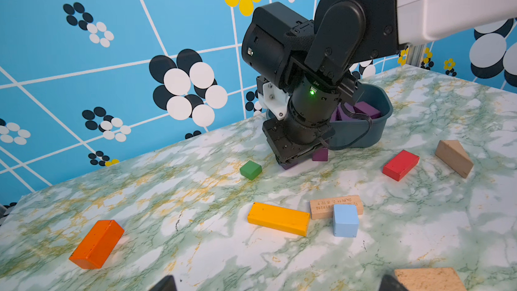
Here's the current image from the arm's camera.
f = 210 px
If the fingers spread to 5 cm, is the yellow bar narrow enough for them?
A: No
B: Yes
B
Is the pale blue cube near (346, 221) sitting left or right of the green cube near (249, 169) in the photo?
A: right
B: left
A
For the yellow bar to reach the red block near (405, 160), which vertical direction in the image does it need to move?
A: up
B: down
A
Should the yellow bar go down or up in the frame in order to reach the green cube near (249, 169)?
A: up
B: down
A
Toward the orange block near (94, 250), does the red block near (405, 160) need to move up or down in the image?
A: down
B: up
A
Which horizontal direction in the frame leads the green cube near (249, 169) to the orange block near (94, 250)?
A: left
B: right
A
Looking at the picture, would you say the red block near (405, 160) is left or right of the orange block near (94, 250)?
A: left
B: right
B
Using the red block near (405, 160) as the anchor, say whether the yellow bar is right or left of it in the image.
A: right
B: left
B
